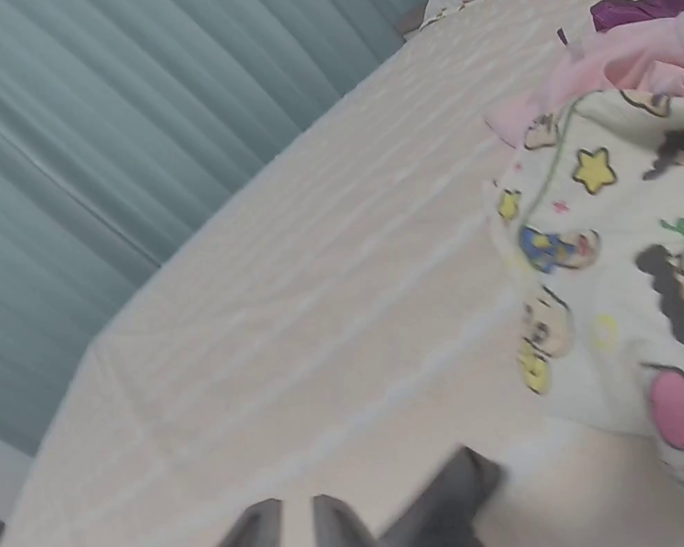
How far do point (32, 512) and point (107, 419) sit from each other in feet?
0.92

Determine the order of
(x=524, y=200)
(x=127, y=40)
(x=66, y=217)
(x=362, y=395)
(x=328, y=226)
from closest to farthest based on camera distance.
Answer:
(x=524, y=200) → (x=362, y=395) → (x=328, y=226) → (x=127, y=40) → (x=66, y=217)

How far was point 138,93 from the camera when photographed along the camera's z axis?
1.11 metres

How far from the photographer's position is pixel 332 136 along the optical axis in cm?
73.7

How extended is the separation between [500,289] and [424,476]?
0.12 metres

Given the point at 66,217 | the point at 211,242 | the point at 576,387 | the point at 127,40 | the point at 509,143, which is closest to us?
the point at 576,387

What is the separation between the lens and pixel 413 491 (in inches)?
6.11

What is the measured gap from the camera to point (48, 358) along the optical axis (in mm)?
1366

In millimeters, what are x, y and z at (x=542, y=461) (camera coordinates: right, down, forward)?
(88, 76, 132)

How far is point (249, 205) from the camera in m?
0.80

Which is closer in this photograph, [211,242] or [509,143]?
[509,143]

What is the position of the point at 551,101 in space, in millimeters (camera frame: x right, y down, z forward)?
(155, -126, 237)

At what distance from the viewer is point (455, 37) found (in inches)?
26.78

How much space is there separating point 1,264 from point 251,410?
1.63m

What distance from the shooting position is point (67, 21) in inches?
35.80

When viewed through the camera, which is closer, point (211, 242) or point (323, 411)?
point (323, 411)

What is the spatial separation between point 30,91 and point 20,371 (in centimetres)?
135.1

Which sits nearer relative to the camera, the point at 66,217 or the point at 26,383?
the point at 66,217

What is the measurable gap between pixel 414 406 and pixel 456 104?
40.1cm

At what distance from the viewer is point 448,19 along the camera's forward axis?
2.797ft

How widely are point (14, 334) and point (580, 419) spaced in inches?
79.20

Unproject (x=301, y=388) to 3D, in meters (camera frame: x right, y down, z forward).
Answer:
(-0.029, 0.086, 0.258)

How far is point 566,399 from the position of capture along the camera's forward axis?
0.13 metres
